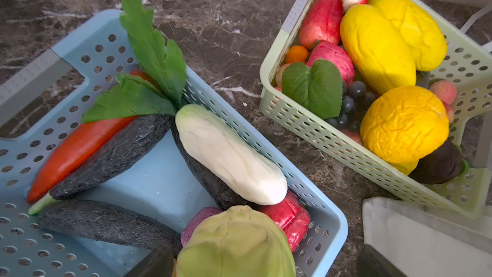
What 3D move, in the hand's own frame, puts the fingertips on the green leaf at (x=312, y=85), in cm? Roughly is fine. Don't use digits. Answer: right six centimetres, up six centimetres and forward fifteen centimetres
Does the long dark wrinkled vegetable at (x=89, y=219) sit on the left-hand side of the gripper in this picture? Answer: yes
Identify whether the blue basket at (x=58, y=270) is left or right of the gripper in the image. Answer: left
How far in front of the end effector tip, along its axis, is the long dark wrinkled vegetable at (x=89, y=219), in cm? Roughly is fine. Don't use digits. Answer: eight centimetres
